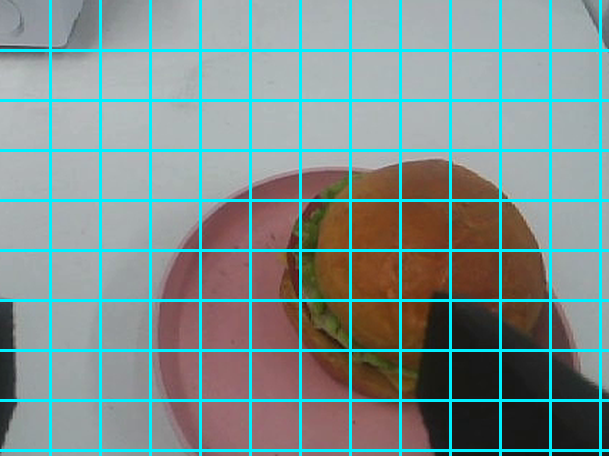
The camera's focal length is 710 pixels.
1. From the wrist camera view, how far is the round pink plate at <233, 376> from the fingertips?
approximately 26.2 cm
